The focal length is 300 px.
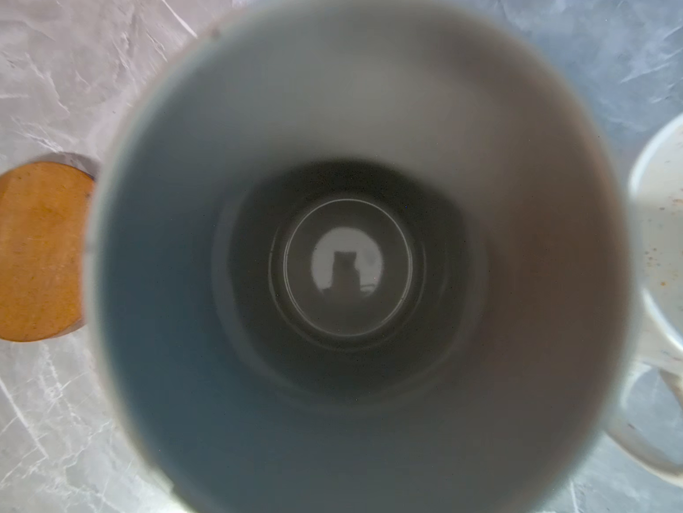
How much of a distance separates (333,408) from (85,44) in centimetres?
29.8

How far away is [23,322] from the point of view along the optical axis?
0.623 ft

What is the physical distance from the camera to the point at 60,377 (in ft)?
0.646

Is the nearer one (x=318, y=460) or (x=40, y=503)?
(x=318, y=460)

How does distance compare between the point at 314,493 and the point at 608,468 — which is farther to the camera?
the point at 608,468

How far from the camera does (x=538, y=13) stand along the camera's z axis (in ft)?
0.695

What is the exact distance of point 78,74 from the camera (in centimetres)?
21.8

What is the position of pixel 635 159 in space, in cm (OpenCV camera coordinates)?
(9.8, -3.0, 9.8)

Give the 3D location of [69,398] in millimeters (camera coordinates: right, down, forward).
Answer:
(-177, 86, 195)

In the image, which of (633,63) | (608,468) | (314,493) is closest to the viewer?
(314,493)

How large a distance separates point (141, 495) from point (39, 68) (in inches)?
11.40

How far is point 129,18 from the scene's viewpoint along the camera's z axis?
221mm

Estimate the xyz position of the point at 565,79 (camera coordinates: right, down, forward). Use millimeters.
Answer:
(158, -117, 207)

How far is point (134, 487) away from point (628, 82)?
1.357ft

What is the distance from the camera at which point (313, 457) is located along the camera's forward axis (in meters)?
0.072

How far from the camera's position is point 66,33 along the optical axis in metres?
0.221

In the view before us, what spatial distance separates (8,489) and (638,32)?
51.0cm

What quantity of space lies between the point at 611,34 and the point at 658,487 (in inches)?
10.96

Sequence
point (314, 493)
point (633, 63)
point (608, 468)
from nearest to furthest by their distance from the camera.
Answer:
point (314, 493) → point (608, 468) → point (633, 63)

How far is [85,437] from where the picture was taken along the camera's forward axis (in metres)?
0.193

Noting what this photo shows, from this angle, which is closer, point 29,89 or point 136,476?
point 136,476

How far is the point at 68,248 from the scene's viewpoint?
0.635 ft

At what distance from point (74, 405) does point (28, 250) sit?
9.9 centimetres
